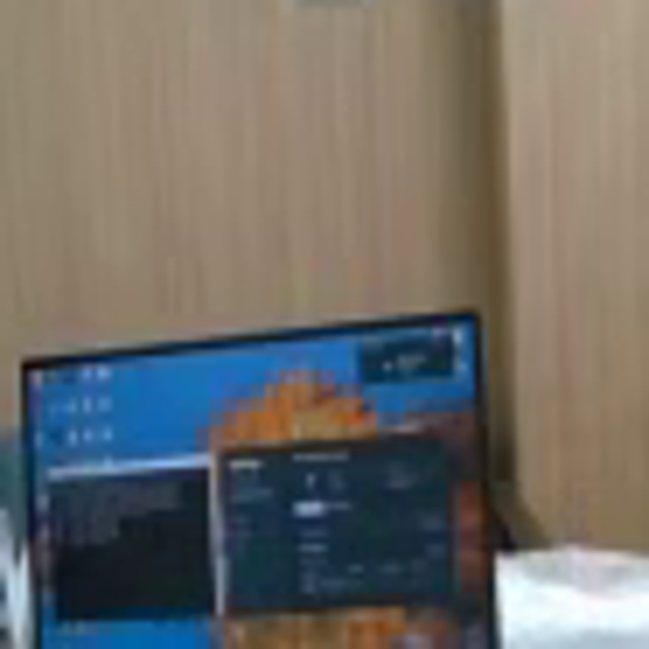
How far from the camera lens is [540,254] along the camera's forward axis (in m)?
2.584

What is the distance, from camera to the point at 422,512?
3.516ft

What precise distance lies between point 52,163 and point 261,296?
0.664 metres

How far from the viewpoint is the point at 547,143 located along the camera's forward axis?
101.57 inches

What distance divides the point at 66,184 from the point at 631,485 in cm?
169.5

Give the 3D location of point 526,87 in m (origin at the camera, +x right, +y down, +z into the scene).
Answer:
(0.533, -0.472, 2.578)

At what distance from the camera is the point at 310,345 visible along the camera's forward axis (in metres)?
1.097

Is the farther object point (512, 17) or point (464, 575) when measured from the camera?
point (512, 17)

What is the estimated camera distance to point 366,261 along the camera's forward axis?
109.07 inches

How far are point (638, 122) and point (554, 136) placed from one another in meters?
0.226

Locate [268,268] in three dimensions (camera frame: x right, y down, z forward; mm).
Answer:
(-162, -120, 2758)

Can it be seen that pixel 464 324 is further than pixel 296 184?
No

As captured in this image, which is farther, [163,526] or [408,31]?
[408,31]

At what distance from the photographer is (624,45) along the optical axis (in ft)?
8.491

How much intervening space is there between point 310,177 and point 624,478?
106.7 centimetres

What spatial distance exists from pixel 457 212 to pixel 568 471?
24.79 inches

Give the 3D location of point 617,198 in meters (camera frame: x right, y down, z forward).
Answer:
(0.777, -0.250, 2.593)

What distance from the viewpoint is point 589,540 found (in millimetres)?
2620

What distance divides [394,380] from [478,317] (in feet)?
0.350

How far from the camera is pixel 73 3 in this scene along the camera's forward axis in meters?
2.695

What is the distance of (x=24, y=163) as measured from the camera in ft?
8.896
